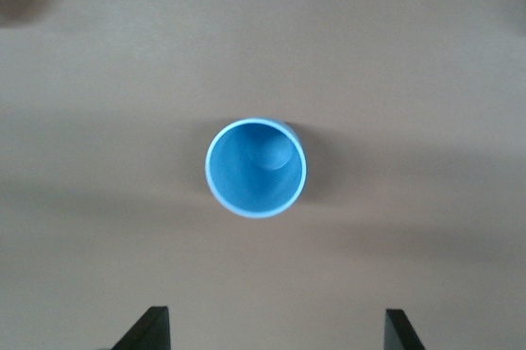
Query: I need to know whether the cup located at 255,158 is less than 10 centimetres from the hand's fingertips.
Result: no
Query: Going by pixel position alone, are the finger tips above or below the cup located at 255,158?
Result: below
